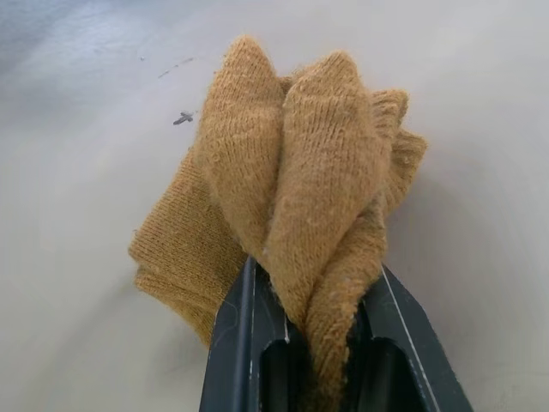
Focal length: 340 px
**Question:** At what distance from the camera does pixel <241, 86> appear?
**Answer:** 8.5 cm

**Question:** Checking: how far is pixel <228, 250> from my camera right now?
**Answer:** 9.0 cm

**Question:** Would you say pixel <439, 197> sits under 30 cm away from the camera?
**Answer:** yes

